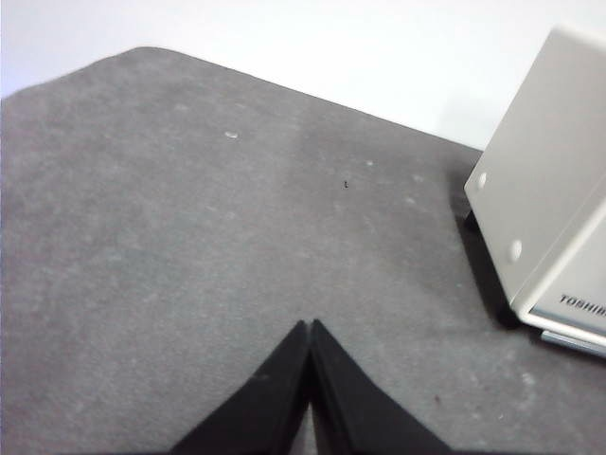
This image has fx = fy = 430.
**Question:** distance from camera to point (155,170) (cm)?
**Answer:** 38.9 centimeters

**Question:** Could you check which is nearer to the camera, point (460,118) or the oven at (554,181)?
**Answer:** The oven at (554,181)

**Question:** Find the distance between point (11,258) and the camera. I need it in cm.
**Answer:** 26.2 centimeters

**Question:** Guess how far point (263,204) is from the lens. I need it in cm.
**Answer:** 39.5 centimeters

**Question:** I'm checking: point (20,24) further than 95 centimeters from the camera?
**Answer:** No

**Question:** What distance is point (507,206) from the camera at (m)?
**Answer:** 0.373 meters

